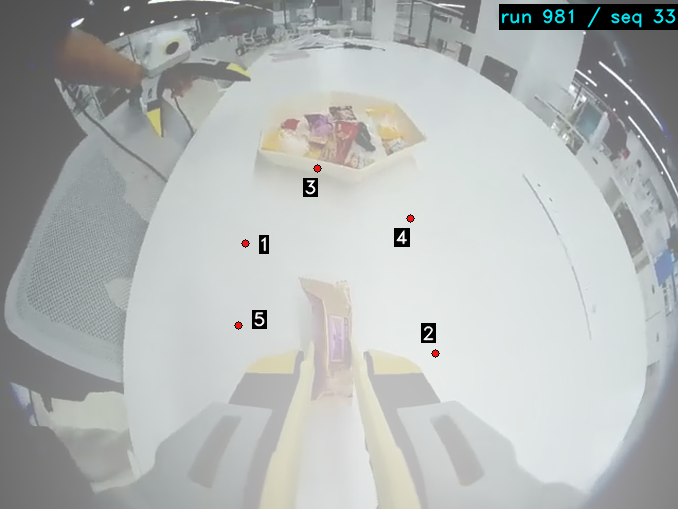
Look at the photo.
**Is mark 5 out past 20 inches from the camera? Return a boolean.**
false

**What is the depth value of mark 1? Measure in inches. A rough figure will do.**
8 inches

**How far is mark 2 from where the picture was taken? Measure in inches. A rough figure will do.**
6 inches

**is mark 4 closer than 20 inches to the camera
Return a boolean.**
true

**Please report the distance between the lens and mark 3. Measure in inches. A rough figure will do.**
9 inches

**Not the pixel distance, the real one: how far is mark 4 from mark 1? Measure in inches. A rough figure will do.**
6 inches

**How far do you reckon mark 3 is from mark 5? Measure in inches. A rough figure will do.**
7 inches

